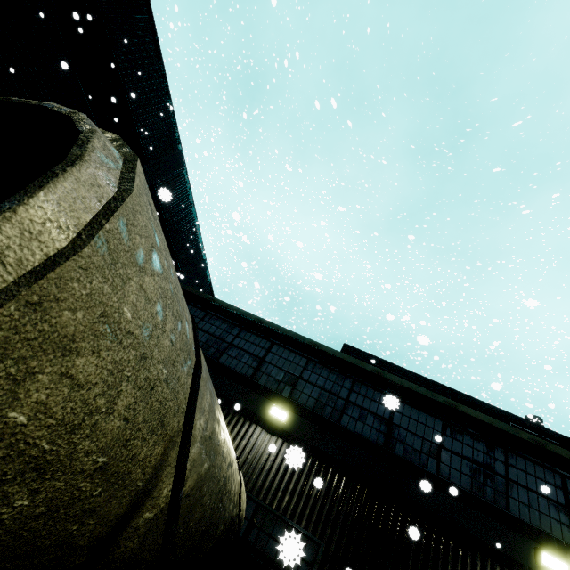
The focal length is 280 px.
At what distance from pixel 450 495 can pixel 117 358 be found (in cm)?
797

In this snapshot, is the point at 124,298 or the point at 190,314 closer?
the point at 124,298

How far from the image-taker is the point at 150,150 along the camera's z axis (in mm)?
14719

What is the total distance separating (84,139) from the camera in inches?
41.1

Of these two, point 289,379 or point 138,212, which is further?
point 289,379

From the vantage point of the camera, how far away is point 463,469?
22.1ft

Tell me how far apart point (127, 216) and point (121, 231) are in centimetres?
7

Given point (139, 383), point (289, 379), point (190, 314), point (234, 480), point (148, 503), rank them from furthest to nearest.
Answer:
1. point (289, 379)
2. point (234, 480)
3. point (190, 314)
4. point (148, 503)
5. point (139, 383)

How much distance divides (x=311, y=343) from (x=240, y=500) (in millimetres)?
5311

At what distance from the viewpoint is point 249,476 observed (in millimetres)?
6430

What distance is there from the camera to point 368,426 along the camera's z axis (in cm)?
739

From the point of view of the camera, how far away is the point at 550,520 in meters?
6.09

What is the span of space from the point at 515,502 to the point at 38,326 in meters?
9.28

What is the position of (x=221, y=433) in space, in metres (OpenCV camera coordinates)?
(-0.59, 1.36, 2.62)

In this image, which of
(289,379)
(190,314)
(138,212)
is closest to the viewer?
(138,212)

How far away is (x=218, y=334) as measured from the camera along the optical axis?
368 inches

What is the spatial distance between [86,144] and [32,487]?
3.63ft

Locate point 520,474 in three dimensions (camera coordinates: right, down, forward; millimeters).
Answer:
(5534, 4446, 6695)

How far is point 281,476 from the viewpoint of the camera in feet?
21.1

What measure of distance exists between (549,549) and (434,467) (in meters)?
2.23

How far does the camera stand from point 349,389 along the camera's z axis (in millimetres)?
8086

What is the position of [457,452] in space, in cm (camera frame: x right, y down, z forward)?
(423, 412, 699)

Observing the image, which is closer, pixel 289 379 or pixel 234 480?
pixel 234 480
